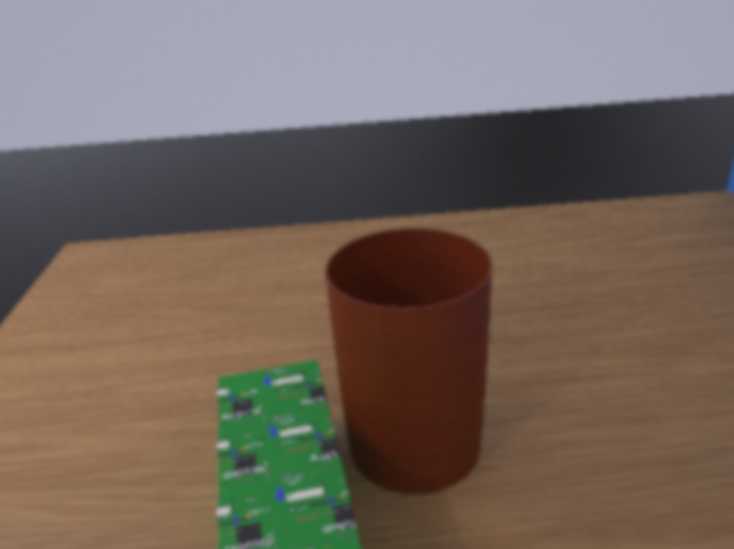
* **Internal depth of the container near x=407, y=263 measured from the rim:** 173 millimetres
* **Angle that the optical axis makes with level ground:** 30 deg
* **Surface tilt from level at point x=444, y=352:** 90 deg
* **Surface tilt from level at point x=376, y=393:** 89 deg
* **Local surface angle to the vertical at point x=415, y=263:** 0 deg
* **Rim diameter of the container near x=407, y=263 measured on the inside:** 117 millimetres
